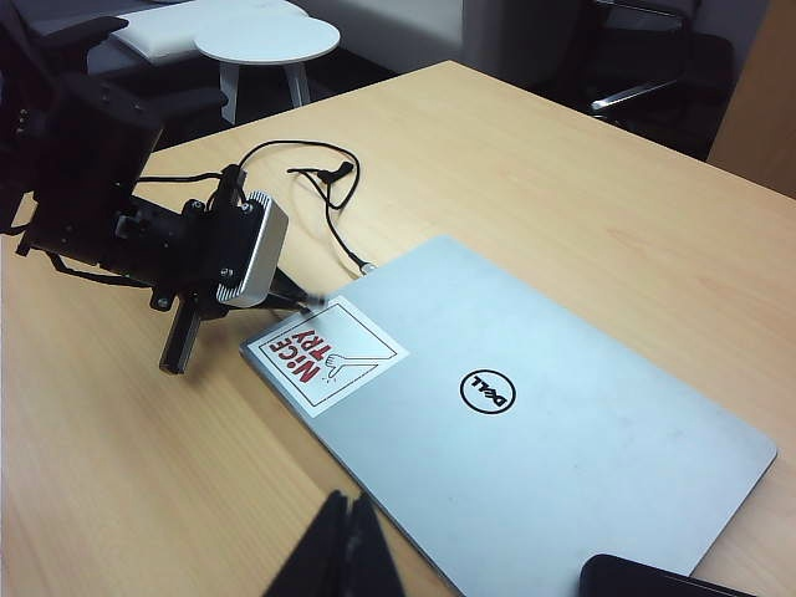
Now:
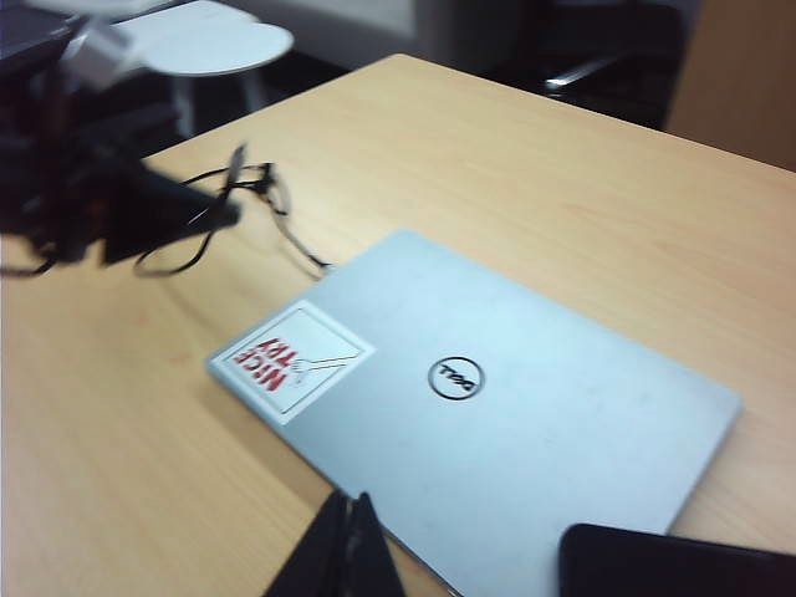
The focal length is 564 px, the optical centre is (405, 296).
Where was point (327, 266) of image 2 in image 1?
[366, 265]
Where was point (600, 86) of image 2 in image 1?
[647, 112]
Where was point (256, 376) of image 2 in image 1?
[290, 365]
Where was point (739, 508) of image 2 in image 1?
[764, 555]
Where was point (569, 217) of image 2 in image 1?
[611, 241]
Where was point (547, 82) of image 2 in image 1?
[595, 103]
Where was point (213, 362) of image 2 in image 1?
[248, 347]
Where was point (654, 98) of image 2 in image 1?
[701, 130]
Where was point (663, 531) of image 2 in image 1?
[687, 573]
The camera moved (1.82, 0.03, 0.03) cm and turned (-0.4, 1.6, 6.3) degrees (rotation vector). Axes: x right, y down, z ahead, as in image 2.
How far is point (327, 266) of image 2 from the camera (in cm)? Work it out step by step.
In image 1: (366, 265)
Lens distortion: small
Without the rotation = (366, 265) rotated by (0.4, -1.6, -6.3) degrees = (347, 266)
Shift in x = 347 - 327 = 20 px
Pixels from centre = 347 - 405 = -58 px
Depth = (focal length * move right - pixels from centre * move ahead) / shift = (564 * 1.82 - (-58) * 0.03) / 20 = (1026.48 - (-1.74)) / 20 = 1028.22 / 20 = 51.4 cm
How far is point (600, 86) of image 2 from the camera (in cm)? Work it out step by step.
In image 1: (647, 112)
Lens distortion: small
Without the rotation = (647, 112) rotated by (0.4, -1.6, -6.3) degrees = (608, 85)
Shift in x = 608 - 600 = 8 px, too small to triangulate
Depth ~ 193.8 cm
